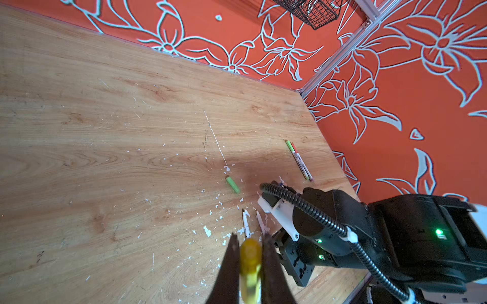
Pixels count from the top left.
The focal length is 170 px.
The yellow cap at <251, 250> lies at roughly 8.0 centimeters from the camera.
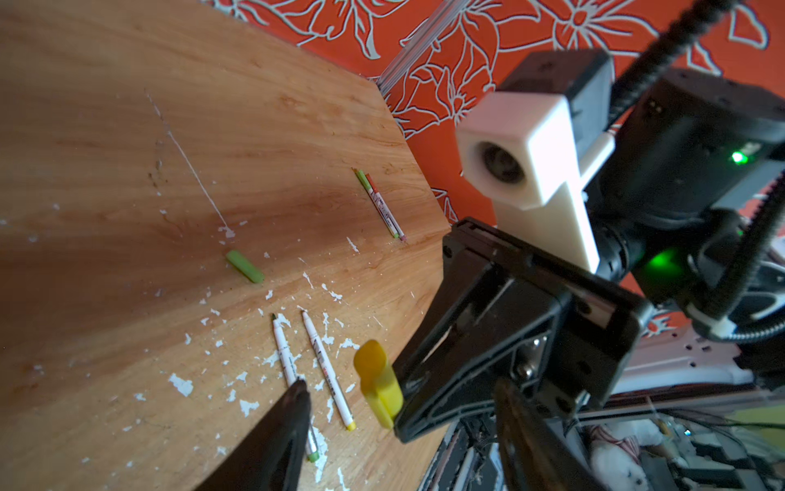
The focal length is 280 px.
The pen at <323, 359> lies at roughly 30.9 centimeters from the camera.
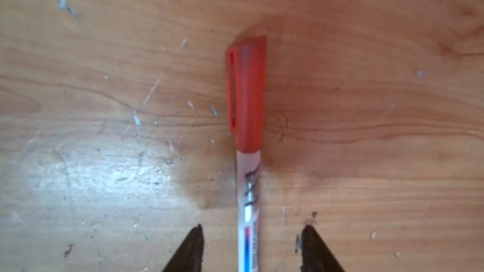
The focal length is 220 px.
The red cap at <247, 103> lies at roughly 8.5 centimeters from the camera.
